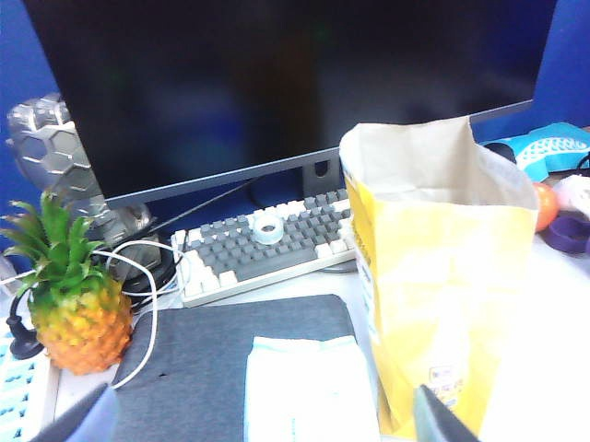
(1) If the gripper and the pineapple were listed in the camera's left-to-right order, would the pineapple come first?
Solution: yes
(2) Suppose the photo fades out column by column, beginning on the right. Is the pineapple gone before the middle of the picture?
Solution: no
